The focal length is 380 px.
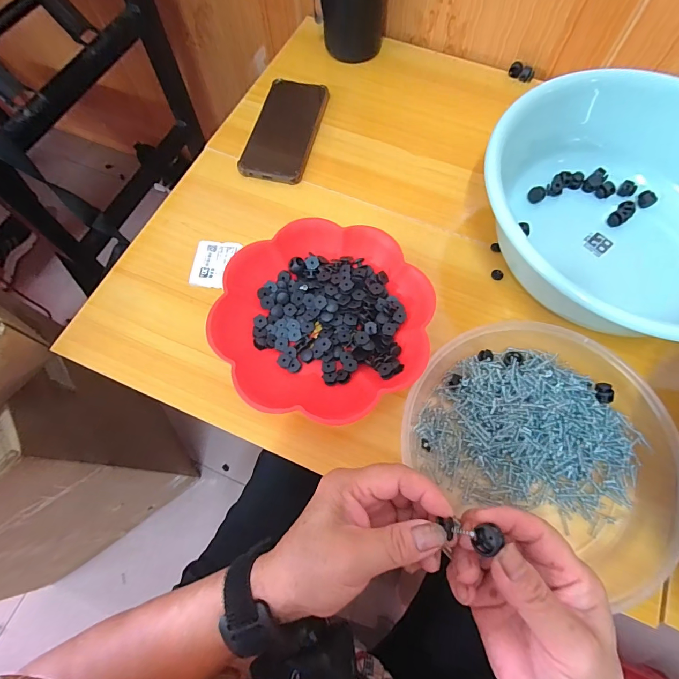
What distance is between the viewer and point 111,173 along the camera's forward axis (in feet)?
3.946

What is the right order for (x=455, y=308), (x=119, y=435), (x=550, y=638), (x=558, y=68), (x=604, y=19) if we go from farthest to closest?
(x=119, y=435) → (x=558, y=68) → (x=604, y=19) → (x=455, y=308) → (x=550, y=638)

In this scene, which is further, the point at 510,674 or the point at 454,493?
the point at 454,493

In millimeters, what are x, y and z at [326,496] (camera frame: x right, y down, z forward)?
(-7, 95, 228)

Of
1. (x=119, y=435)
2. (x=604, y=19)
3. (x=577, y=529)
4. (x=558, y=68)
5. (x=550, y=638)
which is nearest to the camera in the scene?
(x=550, y=638)

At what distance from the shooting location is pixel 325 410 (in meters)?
0.328

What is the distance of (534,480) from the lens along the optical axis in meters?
0.326

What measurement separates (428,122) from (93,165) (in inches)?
43.61

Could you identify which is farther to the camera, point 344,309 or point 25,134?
point 25,134

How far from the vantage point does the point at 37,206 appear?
2.023 feet

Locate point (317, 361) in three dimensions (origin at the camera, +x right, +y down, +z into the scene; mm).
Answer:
(-20, 22, 375)

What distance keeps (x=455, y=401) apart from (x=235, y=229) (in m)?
0.314

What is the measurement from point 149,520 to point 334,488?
0.713 metres

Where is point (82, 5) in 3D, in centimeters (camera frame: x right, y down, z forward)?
(-53.8, -70.1, 83.7)

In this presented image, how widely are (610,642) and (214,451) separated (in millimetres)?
744

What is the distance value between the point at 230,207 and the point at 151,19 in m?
0.447

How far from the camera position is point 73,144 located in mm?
1154

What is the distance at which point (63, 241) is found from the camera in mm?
658

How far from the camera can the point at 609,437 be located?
1.077 ft

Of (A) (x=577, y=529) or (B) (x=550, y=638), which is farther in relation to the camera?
(A) (x=577, y=529)

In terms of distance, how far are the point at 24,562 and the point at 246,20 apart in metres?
0.929

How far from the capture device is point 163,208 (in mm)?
464

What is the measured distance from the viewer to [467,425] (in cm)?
34.0
